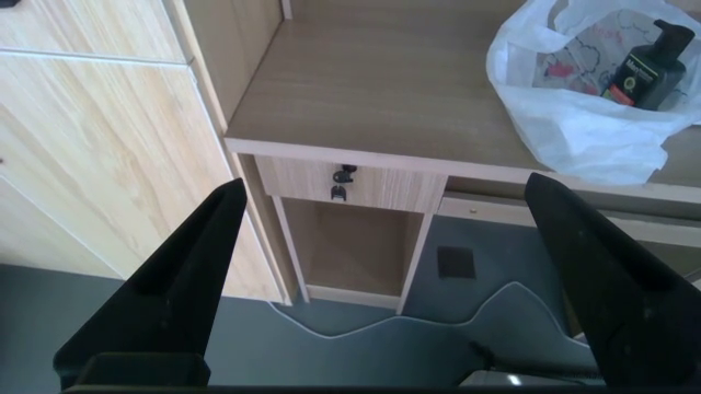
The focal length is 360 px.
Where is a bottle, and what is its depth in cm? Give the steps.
Location: (651, 71)
Endpoints: (630, 51), (677, 83)
Apparent size = √((677 − 630)² + (83 − 51)²) = 57 px
Real size ≈ 6.9 cm
Distance from the camera = focal length × real size / apparent size = 360 × 6.9 / 57 = 43.6 cm
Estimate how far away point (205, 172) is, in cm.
57.4
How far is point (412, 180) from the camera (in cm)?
53.6
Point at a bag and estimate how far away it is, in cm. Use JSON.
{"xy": [593, 137], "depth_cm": 41.5}
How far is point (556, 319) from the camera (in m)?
1.050
